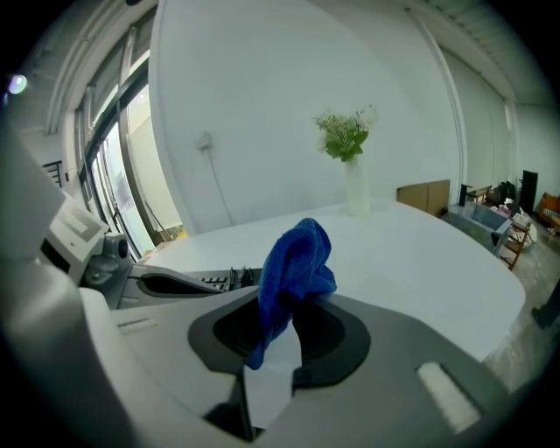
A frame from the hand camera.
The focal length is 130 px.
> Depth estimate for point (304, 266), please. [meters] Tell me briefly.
Roughly 0.077 metres from the viewpoint.
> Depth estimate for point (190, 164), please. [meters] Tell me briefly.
Roughly 0.660 metres from the viewpoint.
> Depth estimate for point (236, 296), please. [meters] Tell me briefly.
Roughly 0.080 metres from the viewpoint.
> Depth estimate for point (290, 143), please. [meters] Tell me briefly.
Roughly 0.608 metres from the viewpoint.
